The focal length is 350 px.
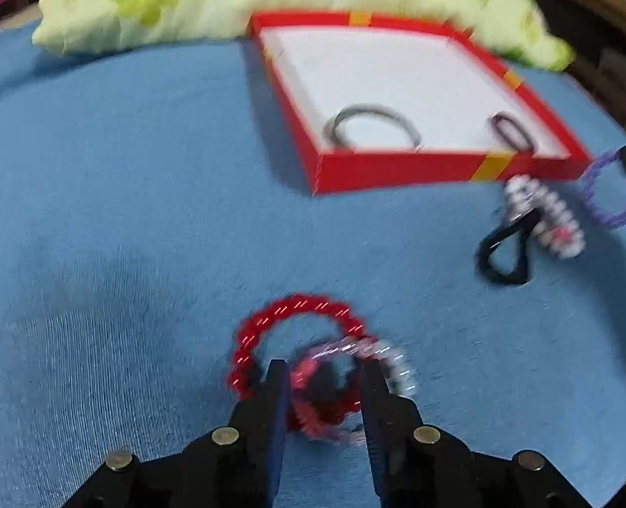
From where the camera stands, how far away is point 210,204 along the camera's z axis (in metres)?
0.189

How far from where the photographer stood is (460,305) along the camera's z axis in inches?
6.67

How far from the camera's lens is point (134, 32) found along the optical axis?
282mm

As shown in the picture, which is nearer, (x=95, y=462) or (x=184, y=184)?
(x=95, y=462)

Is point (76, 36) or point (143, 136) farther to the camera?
point (76, 36)

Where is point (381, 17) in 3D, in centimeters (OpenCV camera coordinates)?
(7.9, -28.9, 34.7)

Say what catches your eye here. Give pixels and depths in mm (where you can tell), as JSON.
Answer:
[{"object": "blue bed", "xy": [93, 231], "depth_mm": 171}, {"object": "red bead bracelet", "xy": [293, 339]}]

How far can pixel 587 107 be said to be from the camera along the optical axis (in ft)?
1.361

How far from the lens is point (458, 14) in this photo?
1.136ft

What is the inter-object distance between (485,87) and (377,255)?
278 mm

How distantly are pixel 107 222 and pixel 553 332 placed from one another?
0.266 meters

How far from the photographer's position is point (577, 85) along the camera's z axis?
48.9 cm

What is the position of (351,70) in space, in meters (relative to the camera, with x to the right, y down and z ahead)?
(0.034, -0.170, 0.290)

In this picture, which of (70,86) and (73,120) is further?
(70,86)

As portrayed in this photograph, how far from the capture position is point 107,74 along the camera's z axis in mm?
279

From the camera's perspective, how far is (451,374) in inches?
5.87

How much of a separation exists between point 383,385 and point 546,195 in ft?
0.717

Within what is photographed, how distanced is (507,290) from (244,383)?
0.150 metres
